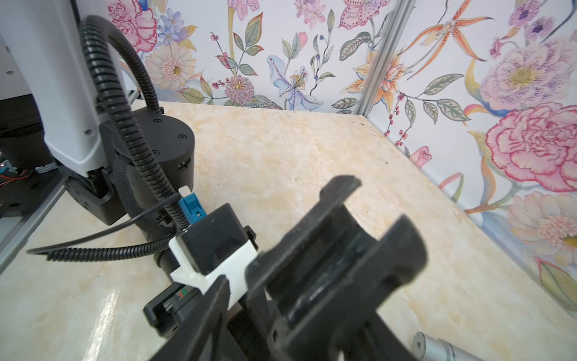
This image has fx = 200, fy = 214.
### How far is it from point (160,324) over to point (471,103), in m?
about 0.621 metres

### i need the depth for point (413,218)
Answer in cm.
about 37.9 centimetres

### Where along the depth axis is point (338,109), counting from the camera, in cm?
about 73.2 centimetres

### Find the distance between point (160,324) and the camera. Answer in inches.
about 6.2 inches

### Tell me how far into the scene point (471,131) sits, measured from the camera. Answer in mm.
about 432 millimetres

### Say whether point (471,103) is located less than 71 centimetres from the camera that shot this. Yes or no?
yes

